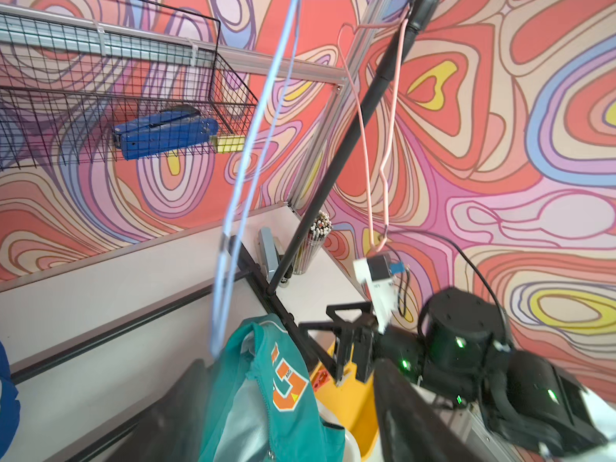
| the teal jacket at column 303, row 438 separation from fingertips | 0.367 m. |
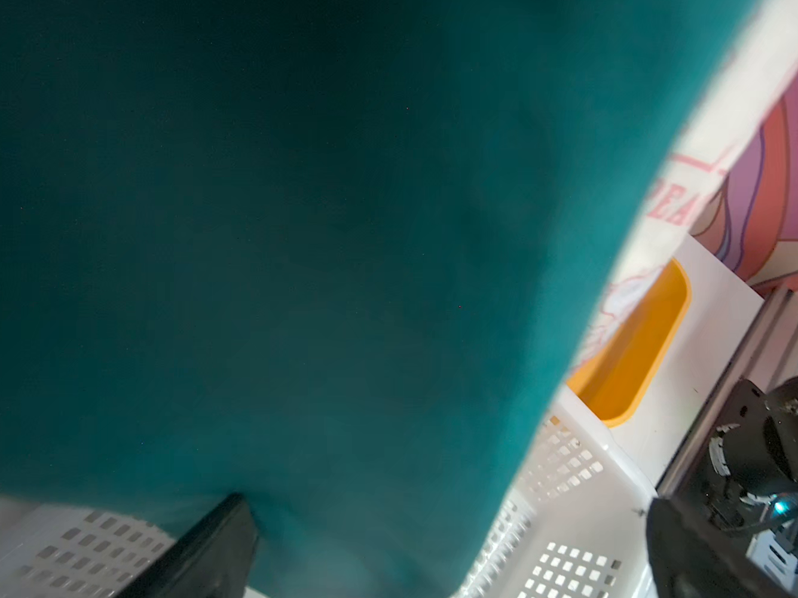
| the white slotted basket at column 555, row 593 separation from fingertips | 0.253 m. |
